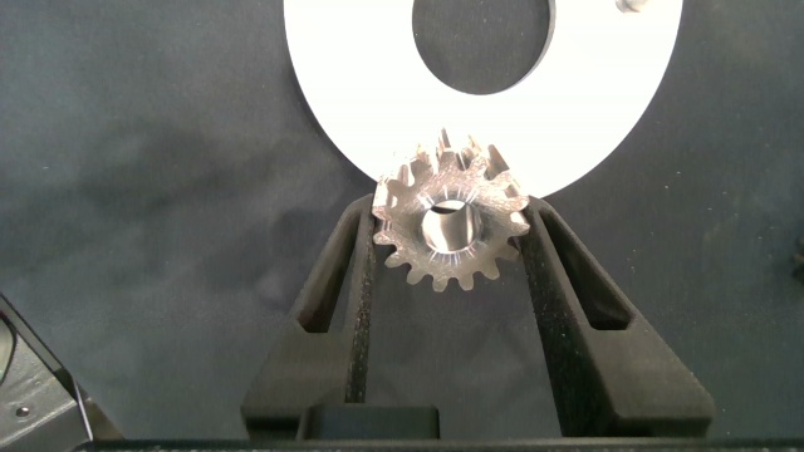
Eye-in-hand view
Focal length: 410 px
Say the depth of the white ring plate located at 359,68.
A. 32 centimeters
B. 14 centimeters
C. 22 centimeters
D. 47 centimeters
B.

